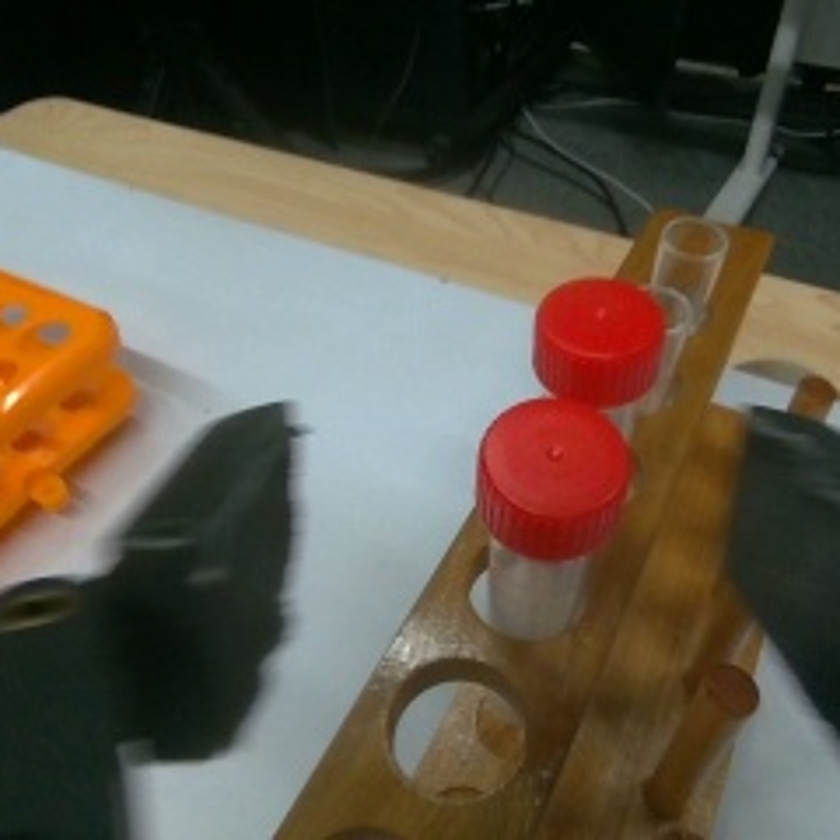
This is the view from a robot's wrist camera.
Question: Tell me how wide the red cap @ (554,449) is.
Answer: 2.0 cm

